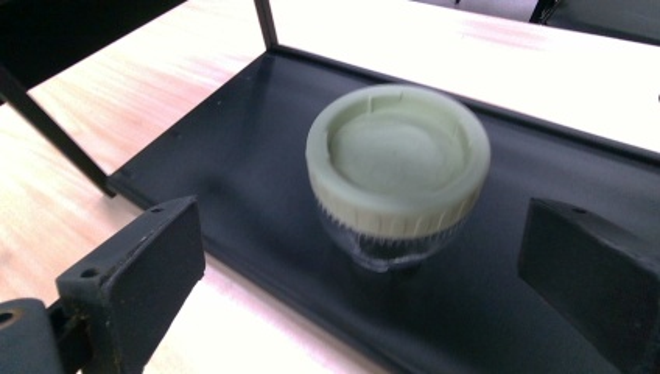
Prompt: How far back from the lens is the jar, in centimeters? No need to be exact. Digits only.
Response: 15

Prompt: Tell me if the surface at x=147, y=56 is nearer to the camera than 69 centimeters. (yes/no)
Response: Yes.

